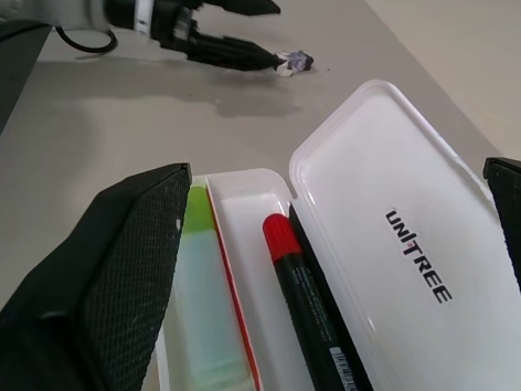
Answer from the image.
1. If the image were flipped so that left becomes right, which side of the lid would the red cap near (x=282, y=240) be on, left or right?
right
2. If this photo were mirrored left-to-right, would the red cap near (x=282, y=240) then appear to the left of the lid?
no
